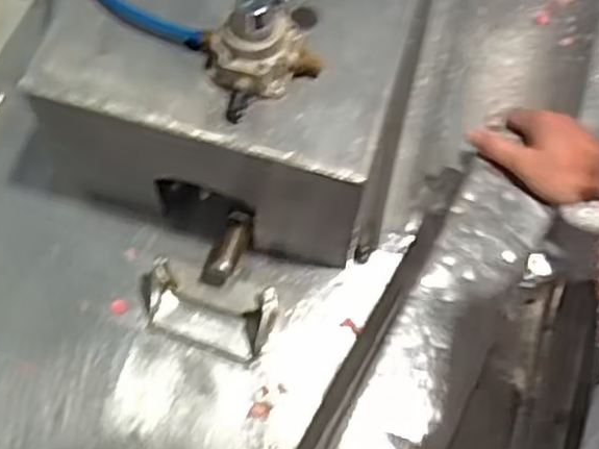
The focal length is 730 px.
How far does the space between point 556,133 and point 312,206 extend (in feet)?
0.77

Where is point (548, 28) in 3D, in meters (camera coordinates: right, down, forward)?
(0.305, -0.241, 0.895)

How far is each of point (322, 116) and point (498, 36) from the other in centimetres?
40.9

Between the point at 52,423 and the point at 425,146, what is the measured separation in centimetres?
48.7

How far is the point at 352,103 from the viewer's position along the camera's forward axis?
22.97 inches

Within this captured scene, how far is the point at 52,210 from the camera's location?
0.77 meters

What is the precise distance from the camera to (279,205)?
2.243 feet

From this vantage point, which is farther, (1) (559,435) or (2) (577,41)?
(2) (577,41)

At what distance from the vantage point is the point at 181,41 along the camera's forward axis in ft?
1.97

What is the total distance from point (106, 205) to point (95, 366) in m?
0.17

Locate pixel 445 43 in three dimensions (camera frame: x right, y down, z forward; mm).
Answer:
(175, -219, 876)

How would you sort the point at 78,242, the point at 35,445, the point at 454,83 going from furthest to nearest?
the point at 454,83 → the point at 78,242 → the point at 35,445

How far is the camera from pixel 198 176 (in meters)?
0.66

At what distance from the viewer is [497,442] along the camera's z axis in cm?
70.1

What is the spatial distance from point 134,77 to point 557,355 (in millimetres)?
483

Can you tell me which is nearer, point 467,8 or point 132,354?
point 132,354

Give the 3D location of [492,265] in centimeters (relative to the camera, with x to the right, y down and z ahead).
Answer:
(16.9, 3.5, 65.1)

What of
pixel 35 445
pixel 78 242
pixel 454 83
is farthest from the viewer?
pixel 454 83

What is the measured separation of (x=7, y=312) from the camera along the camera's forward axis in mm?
713

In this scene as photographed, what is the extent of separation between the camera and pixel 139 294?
74.0cm

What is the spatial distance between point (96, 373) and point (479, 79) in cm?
54.5

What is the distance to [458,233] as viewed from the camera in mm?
663

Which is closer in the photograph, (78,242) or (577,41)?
(78,242)
